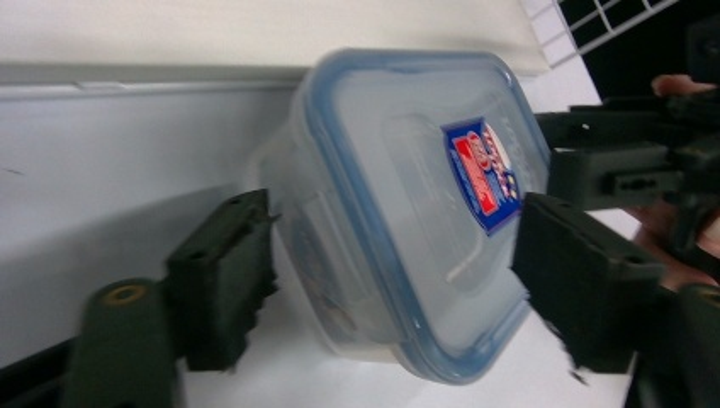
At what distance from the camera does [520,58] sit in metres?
0.287

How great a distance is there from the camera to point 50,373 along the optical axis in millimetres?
79

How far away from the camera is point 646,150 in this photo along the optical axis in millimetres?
152

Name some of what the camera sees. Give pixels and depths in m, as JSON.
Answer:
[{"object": "box", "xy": [408, 211], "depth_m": 0.094}]

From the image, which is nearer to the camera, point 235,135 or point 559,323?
point 559,323

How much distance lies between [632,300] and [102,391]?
8.4cm

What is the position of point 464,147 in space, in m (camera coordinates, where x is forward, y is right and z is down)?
(0.119, 0.034, -0.019)

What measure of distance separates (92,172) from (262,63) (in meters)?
0.062

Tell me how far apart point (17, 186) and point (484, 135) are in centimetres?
13.5

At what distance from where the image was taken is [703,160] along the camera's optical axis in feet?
0.495

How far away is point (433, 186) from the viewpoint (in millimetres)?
103

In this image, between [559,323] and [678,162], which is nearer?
[559,323]

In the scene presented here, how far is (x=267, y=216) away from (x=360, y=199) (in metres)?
0.023

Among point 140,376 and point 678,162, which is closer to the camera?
point 140,376

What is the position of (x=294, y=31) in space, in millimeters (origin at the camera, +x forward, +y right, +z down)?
(139, -25, -66)

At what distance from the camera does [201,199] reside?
0.375 feet

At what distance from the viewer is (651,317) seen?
6.6 cm

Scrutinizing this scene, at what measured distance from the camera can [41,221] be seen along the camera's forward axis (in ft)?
0.290
